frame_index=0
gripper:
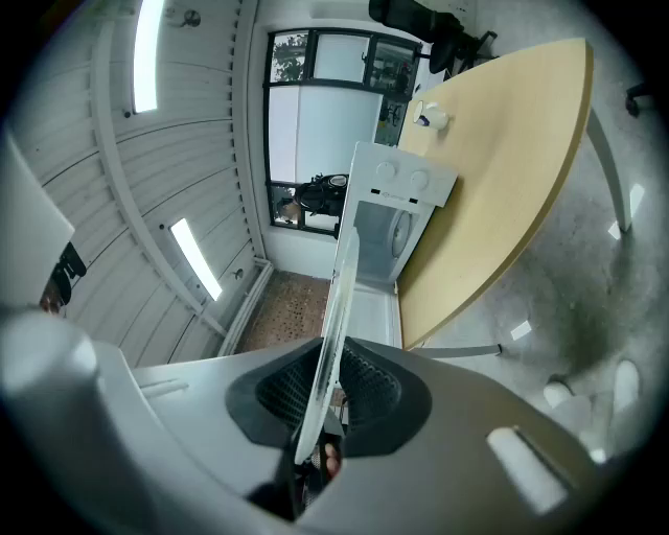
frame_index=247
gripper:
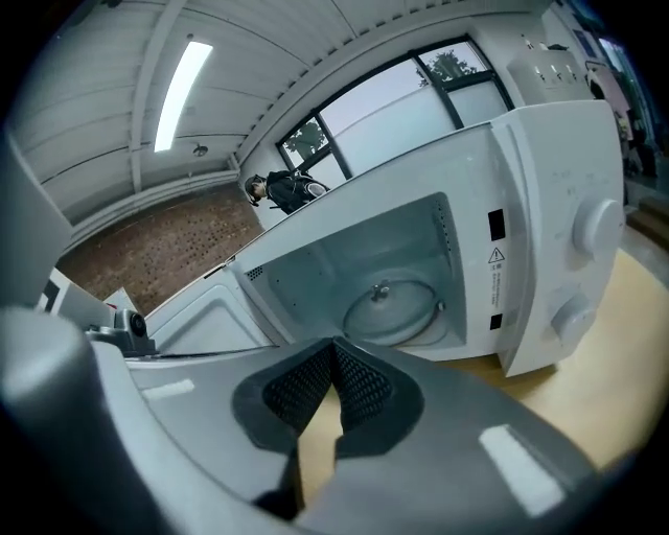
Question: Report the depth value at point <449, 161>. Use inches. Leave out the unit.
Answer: 3.0

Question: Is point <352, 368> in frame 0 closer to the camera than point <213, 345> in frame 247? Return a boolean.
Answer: True

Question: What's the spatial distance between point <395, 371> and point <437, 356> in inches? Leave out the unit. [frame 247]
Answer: 6.2

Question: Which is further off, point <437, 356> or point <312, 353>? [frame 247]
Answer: point <437, 356>

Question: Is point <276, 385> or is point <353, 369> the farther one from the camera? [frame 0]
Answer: point <353, 369>

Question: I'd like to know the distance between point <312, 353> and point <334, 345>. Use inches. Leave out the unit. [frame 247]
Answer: 0.7

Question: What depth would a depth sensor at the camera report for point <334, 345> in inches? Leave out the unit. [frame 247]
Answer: 3.8

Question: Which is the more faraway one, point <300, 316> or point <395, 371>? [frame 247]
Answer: point <300, 316>

